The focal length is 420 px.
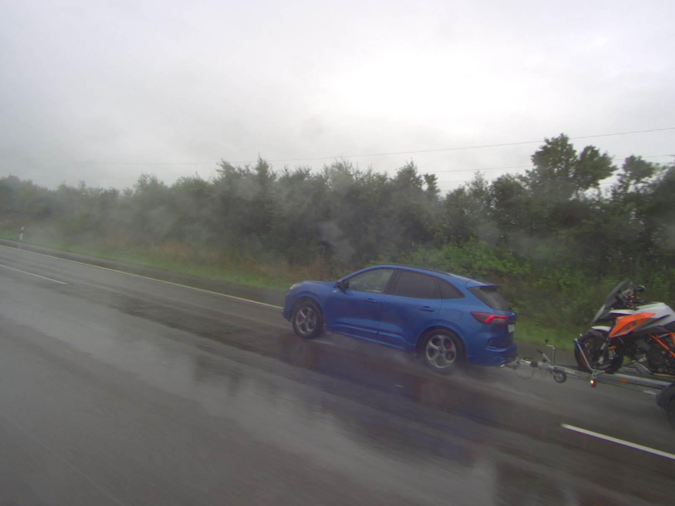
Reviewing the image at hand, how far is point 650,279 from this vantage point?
49.0ft

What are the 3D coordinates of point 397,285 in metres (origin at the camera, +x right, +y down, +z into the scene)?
(1.01, 0.53, 6.92)

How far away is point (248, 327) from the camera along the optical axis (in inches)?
329

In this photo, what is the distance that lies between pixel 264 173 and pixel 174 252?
7.64 meters

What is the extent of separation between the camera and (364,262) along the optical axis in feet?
68.8

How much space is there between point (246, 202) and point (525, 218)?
15920mm

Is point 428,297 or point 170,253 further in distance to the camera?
point 170,253

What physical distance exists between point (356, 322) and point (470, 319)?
6.73ft

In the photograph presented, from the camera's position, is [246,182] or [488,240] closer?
[488,240]

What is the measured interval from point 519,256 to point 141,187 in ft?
93.3

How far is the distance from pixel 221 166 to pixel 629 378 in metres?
24.9

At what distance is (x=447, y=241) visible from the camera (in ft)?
68.7

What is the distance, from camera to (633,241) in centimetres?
1564

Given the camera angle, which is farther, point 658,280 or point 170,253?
point 170,253

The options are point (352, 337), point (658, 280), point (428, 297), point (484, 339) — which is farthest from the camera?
point (658, 280)

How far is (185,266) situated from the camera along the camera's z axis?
82.7 ft

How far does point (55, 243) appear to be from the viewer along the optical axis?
33.3 m

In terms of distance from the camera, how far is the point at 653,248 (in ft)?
53.1

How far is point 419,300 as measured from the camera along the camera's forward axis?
22.1 ft

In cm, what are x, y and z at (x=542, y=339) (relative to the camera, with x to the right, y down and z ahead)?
(289, 117, 569)

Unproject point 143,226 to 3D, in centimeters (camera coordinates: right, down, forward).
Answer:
(-1473, -194, 3265)

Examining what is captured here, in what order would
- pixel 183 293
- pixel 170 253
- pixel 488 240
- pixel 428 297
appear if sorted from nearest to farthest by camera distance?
pixel 428 297, pixel 183 293, pixel 488 240, pixel 170 253

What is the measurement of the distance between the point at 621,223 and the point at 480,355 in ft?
45.1
